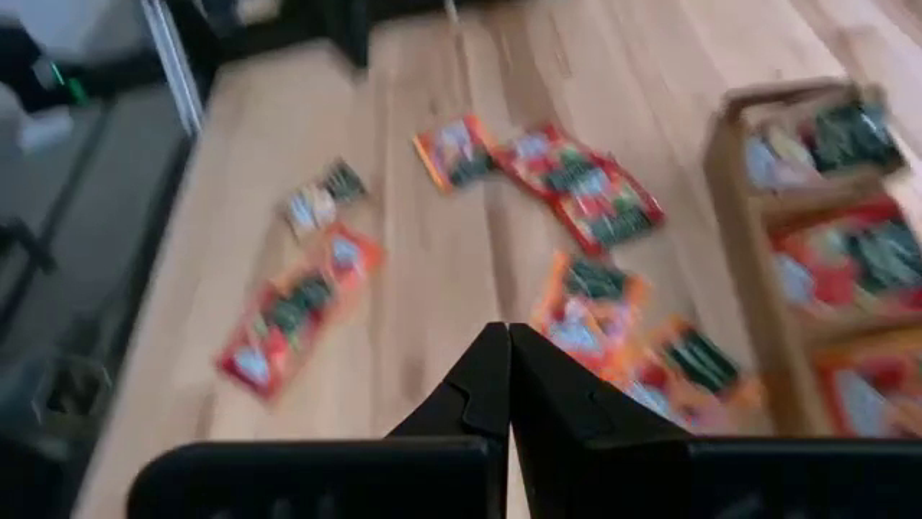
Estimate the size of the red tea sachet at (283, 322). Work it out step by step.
Physical size ≈ 14.4 cm
Opposite edges: (240, 380), (353, 233)
Size in pixels = √((353 - 240)² + (380 - 233)²) = 185 px
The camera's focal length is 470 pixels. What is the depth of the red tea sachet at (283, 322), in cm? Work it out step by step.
Distance from the camera = focal length · physical size / size in pixels = 470 · 14.4 / 185 = 36.6 cm
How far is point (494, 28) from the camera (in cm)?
51.3
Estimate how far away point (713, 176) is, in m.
0.346
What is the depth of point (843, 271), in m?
0.259
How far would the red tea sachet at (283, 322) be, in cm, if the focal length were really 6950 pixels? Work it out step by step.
Distance from the camera = focal length · physical size / size in pixels = 6950 · 14.4 / 185 = 541.0 cm
